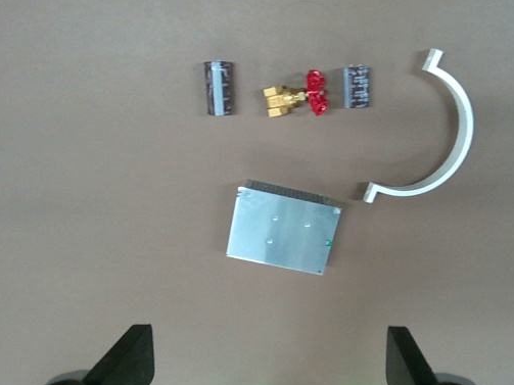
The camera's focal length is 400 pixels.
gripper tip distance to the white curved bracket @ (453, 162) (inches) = 15.9
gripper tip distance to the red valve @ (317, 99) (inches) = 13.1
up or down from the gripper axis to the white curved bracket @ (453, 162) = up
